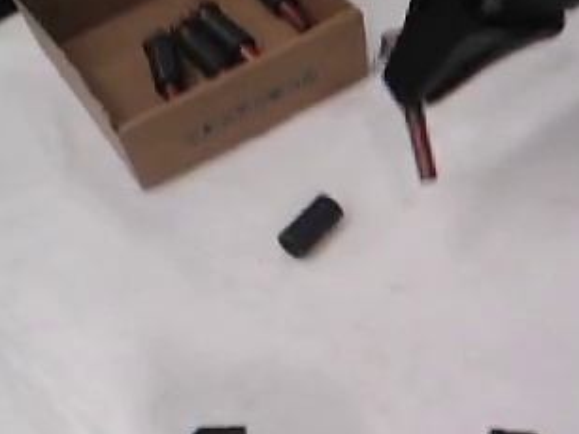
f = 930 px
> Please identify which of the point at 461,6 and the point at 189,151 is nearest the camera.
The point at 461,6
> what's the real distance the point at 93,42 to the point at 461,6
~30.4 centimeters
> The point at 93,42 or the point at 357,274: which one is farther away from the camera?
The point at 93,42
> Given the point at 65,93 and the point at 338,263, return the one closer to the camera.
The point at 338,263
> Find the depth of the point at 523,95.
~50.7 centimeters
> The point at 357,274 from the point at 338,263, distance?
~1.2 centimeters
